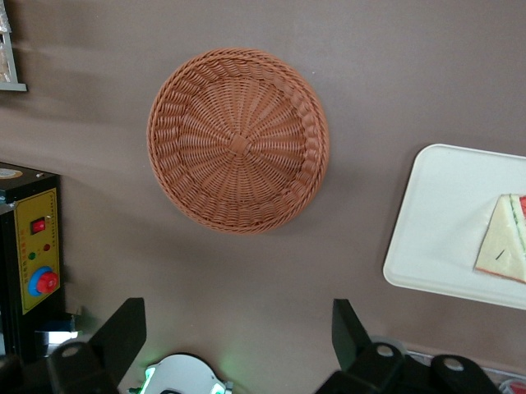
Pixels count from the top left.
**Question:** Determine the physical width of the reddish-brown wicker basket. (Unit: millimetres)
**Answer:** 288 mm

